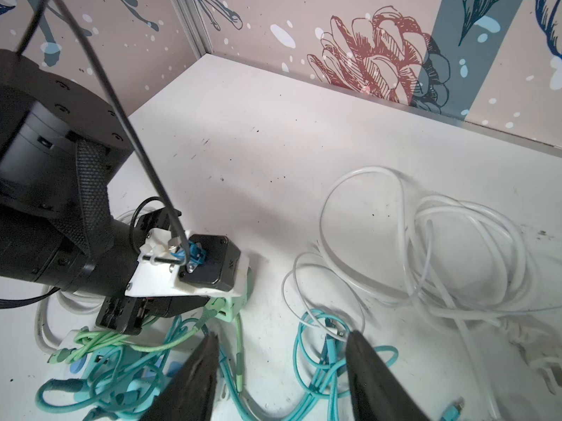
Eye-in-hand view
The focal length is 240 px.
(1) distance camera the white plug near (x=550, y=368)
Solution: approximately 19.5 centimeters
(2) Is the point at (x=185, y=46) further back in the scene than the point at (x=236, y=188)?
Solution: yes
(3) How far is the point at (x=229, y=15) to the point at (x=185, y=46)?
Solution: approximately 16.4 centimeters
(4) What depth does the camera see the point at (x=450, y=19) at?
Solution: approximately 31.1 centimeters
(5) From this vantage point, how far off is the point at (x=229, y=15)?
Solution: approximately 53.2 centimeters
